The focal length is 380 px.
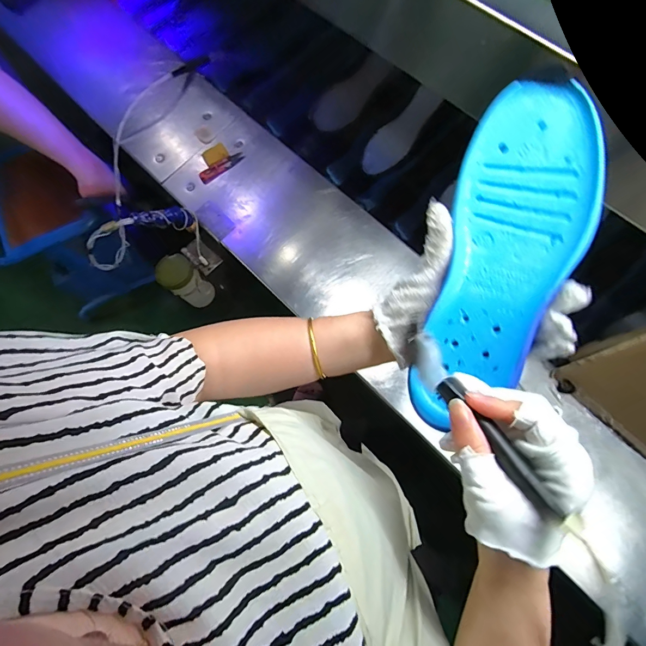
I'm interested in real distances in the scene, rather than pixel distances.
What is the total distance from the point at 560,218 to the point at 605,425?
1.600 feet

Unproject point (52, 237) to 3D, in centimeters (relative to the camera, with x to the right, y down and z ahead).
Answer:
(-75.1, -23.8, 106.0)

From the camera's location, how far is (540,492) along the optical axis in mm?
217

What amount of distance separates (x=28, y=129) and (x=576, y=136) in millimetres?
1201

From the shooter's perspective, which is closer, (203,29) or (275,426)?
(275,426)

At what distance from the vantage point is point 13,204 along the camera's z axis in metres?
1.141

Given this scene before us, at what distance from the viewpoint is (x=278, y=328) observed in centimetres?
35.8

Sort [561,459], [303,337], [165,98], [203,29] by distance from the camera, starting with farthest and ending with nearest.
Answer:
1. [203,29]
2. [165,98]
3. [303,337]
4. [561,459]

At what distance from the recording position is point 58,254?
118.9cm

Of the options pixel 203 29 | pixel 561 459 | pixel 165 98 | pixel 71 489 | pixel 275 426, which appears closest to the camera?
pixel 71 489

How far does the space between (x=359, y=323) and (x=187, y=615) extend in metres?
0.241

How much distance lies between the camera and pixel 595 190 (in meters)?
0.259

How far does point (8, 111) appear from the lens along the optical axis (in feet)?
3.096

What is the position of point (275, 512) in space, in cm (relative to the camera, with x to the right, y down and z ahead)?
(-2.5, 10.0, 20.1)

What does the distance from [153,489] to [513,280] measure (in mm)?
270

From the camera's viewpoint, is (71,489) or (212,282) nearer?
(71,489)

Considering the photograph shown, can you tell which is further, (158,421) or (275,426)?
(275,426)

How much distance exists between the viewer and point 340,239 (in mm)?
728

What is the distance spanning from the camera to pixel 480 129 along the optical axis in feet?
0.931

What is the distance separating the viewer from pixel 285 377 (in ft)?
1.190

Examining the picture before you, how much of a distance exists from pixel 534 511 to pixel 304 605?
0.458ft

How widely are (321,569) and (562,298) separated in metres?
0.234

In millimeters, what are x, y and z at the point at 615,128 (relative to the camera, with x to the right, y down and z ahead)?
(410, -272, 535)
